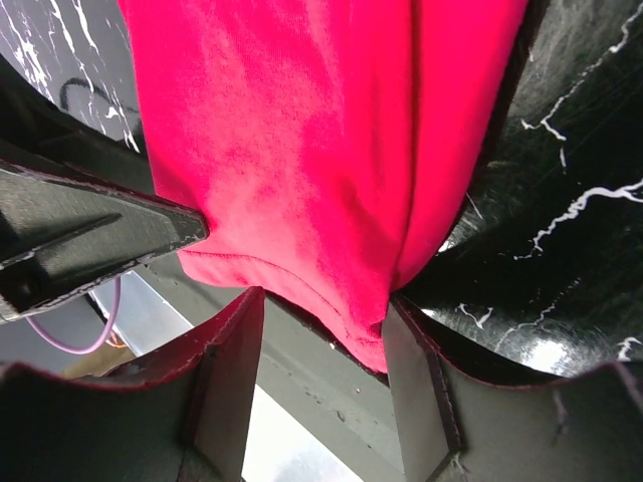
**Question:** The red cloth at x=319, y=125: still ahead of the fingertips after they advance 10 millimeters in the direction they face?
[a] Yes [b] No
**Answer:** a

